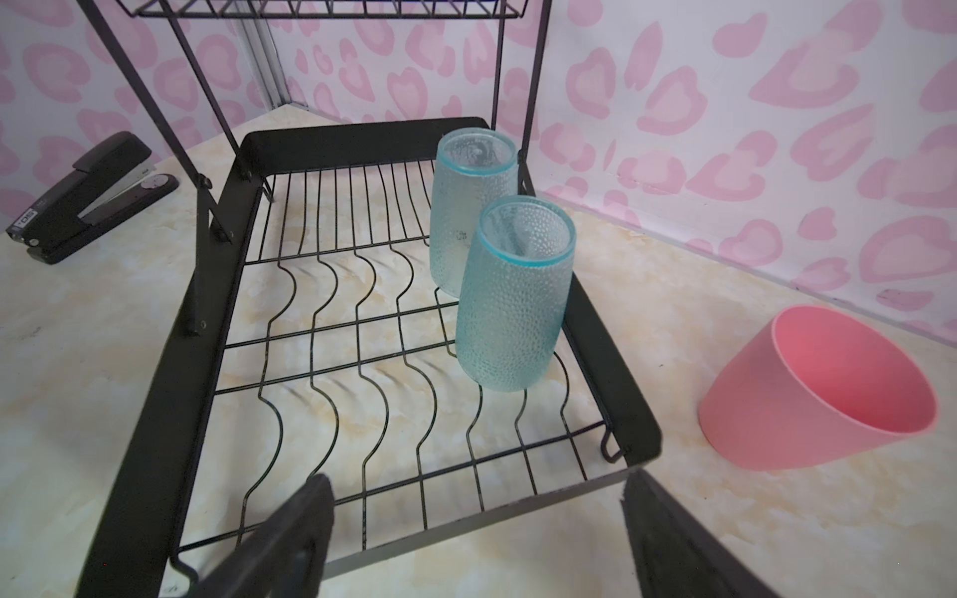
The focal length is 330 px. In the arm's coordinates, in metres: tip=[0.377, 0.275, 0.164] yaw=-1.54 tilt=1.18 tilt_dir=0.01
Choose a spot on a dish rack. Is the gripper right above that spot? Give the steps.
Dish rack: pixel (360, 318)
Where the gripper would land: (465, 558)
Gap right in the image ≈ -0.092 m
Gap up in the image ≈ 0.157 m
Image right, in the arm's axes = (cos(yaw), sin(yaw)) = (cos(-1.54), sin(-1.54)) = (0.031, -1.000)
Image up, in the arm's axes = (-sin(yaw), cos(yaw)) = (1.000, 0.031)
Move = gap right × image right + gap up × image up = -0.092 × (0.031, -1.000) + 0.157 × (1.000, 0.031) = (0.154, 0.097) m
Target = tip + move = (0.377, 0.275) + (0.154, 0.097) = (0.531, 0.372) m
Length of the move = √(0.154² + 0.097²) = 0.182 m
Lined up (within 0.02 m)? 0.182 ≥ 0.02, so no
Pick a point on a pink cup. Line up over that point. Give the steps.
Pink cup: pixel (815, 412)
Where the gripper would land: (465, 558)
Gap right in the image ≈ 0.187 m
Gap up in the image ≈ 0.049 m
Image right, in the arm's axes = (cos(yaw), sin(yaw)) = (cos(-1.54), sin(-1.54)) = (0.031, -1.000)
Image up, in the arm's axes = (-sin(yaw), cos(yaw)) = (1.000, 0.031)
Move = gap right × image right + gap up × image up = 0.187 × (0.031, -1.000) + 0.049 × (1.000, 0.031) = (0.055, -0.185) m
Target = tip + move = (0.377, 0.275) + (0.055, -0.185) = (0.432, 0.090) m
Length of the move = √(0.055² + (-0.185)²) = 0.193 m
Lined up before the move (within 0.02 m)? 0.193 ≥ 0.02, so no
